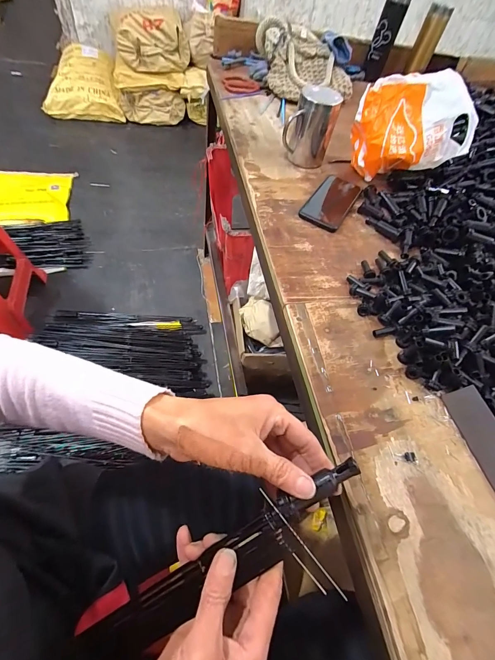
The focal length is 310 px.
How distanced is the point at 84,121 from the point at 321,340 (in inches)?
86.81

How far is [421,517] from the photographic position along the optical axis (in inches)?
12.40

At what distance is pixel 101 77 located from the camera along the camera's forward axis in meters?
1.793

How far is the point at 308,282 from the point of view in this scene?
1.534 ft

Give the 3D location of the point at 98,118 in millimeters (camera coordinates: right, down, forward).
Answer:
(-892, -1269, 1866)

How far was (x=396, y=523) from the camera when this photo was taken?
1.008 ft

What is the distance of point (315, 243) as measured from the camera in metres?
0.520

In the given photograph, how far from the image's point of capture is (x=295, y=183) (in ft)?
1.995

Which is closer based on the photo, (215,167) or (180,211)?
(215,167)

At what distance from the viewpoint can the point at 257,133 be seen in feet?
2.253

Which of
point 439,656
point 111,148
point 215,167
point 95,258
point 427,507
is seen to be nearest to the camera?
point 439,656

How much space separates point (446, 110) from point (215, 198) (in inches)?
28.69

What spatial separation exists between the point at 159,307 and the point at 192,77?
143.1 centimetres

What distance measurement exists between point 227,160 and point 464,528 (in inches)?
43.01

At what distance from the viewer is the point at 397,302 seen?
1.442ft

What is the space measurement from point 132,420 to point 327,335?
0.898 ft

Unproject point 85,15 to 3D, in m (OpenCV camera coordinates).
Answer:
(-0.964, -1.873, 1.858)

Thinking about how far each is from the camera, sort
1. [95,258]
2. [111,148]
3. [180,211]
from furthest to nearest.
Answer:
[111,148] → [180,211] → [95,258]

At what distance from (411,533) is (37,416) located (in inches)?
14.76

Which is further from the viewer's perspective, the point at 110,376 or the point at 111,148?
the point at 111,148

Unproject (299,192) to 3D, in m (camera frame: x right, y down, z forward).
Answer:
(0.097, -0.259, 0.587)

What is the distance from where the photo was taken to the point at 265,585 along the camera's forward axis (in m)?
0.230

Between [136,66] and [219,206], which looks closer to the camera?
[219,206]
